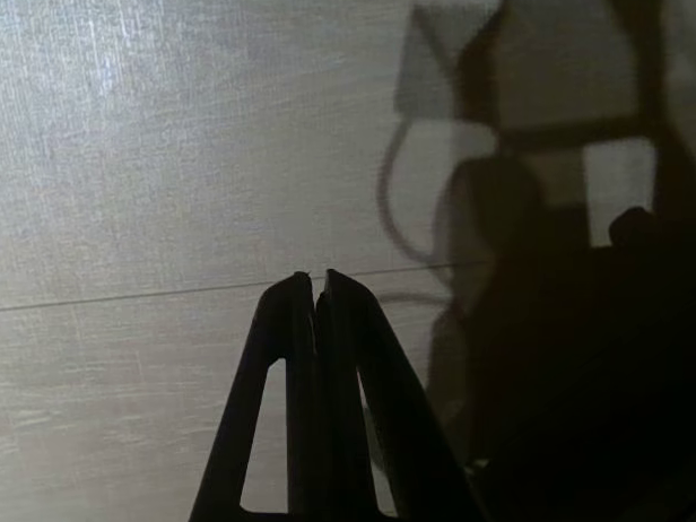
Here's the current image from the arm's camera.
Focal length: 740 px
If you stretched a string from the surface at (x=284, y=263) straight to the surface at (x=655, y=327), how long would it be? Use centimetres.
It's about 25.1 centimetres.
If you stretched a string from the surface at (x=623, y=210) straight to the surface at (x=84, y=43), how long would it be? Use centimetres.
It's about 34.2 centimetres.
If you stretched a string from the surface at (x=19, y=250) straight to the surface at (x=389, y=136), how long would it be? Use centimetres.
It's about 24.5 centimetres.
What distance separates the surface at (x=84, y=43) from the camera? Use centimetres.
Depth: 42.2 centimetres.
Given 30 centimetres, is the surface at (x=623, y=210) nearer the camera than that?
No
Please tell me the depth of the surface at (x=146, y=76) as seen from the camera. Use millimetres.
The surface at (x=146, y=76) sits about 432 millimetres away.
